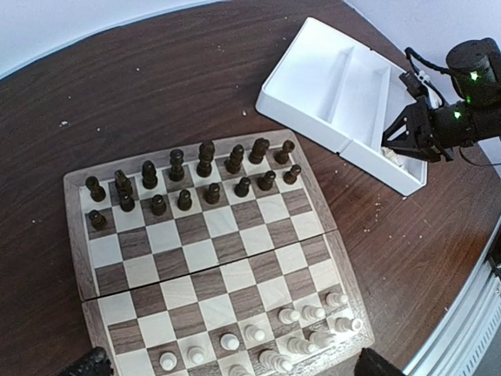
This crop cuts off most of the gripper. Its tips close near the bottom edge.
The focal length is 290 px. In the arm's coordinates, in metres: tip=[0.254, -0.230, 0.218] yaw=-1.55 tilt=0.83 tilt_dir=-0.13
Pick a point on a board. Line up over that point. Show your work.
Board: pixel (173, 280)
Going straight down, the gripper lands at: (202, 345)
Offset right in the image ≈ -0.031 m
Offset up in the image ≈ 0.062 m
Image right, in the arm's axes = (cos(yaw), sin(yaw)) = (cos(-1.55), sin(-1.55)) = (0.021, -1.000)
Image up, in the arm's axes = (-sin(yaw), cos(yaw)) = (1.000, 0.021)
Move = offset right × image right + offset up × image up = -0.031 × (0.021, -1.000) + 0.062 × (1.000, 0.021) = (0.061, 0.032) m
New position = tip + move = (0.254, -0.230) + (0.061, 0.032) = (0.315, -0.198) m
Length of the move = √(0.061² + 0.032²) = 0.069 m
Already lined up (within 0.02 m)? 0.069 ≥ 0.02, so no
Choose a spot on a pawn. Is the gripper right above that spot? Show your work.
Pawn: pixel (289, 177)
Going straight down, the gripper lands at: (202, 345)
Offset right in the image ≈ 0.091 m
Offset up in the image ≈ 0.181 m
Image right, in the arm's axes = (cos(yaw), sin(yaw)) = (cos(-1.55), sin(-1.55)) = (0.021, -1.000)
Image up, in the arm's axes = (-sin(yaw), cos(yaw)) = (1.000, 0.021)
Move = offset right × image right + offset up × image up = 0.091 × (0.021, -1.000) + 0.181 × (1.000, 0.021) = (0.183, -0.087) m
New position = tip + move = (0.254, -0.230) + (0.183, -0.087) = (0.437, -0.317) m
Length of the move = √(0.183² + (-0.087)²) = 0.203 m
Lined up (within 0.02 m)? 0.203 ≥ 0.02, so no
